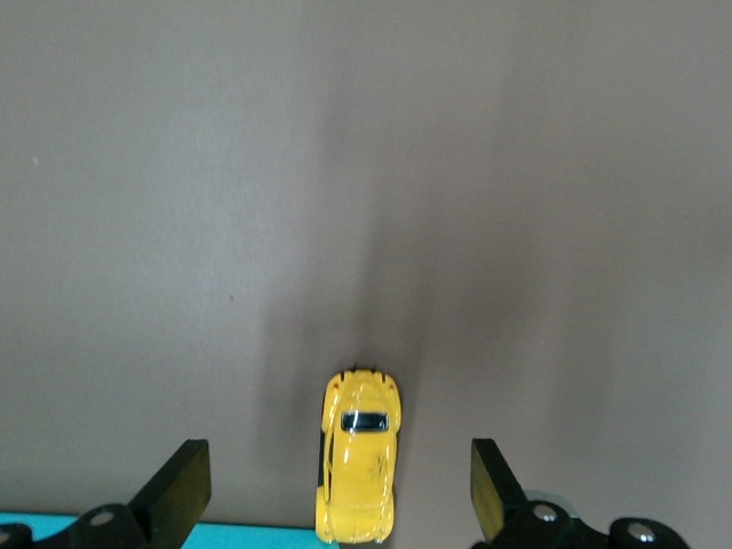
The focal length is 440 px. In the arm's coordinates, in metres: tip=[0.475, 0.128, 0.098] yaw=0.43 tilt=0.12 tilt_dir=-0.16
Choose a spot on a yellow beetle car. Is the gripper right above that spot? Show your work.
Yellow beetle car: at (361, 405)
Where the gripper would land: (335, 354)
Gap right in the picture: about 0.014 m
Gap up in the picture: about -0.023 m
Picture right, in the arm's axes = (cos(yaw), sin(yaw)) = (cos(0.43), sin(0.43)) = (0.909, 0.417)
Picture up, in the arm's axes = (-sin(yaw), cos(yaw)) = (-0.417, 0.909)
Move = gap right * picture right + gap up * picture up = 0.014 * (0.909, 0.417) + (-0.023) * (-0.417, 0.909) = (0.022, -0.015) m
Goal = tip + move = (0.475, 0.128) + (0.022, -0.015) = (0.497, 0.113) m
Distance to move = sqrt(0.022^2 + (-0.015)^2) = 0.027 m
Lined up (within 0.02 m)? 0.027 >= 0.02, so no
